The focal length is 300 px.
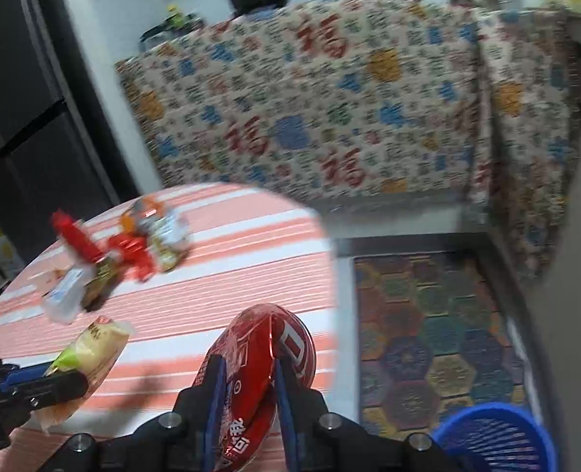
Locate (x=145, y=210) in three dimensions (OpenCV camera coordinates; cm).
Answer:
(-20.5, -4.3, 39.7)

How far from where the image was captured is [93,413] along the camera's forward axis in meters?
0.190

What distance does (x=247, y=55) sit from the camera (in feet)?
2.051

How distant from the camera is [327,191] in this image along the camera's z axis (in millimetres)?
840

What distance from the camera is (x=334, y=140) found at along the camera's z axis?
0.746m

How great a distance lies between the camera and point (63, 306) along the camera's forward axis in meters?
0.290

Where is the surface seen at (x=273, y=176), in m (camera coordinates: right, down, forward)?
(-0.045, -0.167, 0.824)

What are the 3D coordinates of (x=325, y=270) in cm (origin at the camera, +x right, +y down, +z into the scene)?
(3.6, 3.5, 30.8)

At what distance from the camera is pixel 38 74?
544 millimetres

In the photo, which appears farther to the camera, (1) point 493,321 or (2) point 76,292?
(1) point 493,321

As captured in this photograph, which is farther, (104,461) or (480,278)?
(480,278)

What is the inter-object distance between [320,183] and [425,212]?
1.119 feet

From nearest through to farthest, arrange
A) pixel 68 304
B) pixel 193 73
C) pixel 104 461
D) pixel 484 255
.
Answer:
pixel 104 461, pixel 68 304, pixel 193 73, pixel 484 255

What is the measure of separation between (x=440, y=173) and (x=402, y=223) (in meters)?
0.208

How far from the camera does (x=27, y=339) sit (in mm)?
279

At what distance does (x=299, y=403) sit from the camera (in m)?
0.080

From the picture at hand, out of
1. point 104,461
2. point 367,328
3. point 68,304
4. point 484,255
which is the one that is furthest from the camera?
point 484,255

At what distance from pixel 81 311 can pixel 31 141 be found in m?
0.777

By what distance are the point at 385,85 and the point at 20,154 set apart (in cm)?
112.1

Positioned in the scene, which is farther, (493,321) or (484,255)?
(484,255)

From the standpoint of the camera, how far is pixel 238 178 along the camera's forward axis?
2.744 feet

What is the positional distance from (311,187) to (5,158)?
3.481ft

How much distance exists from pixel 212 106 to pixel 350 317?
2.214ft
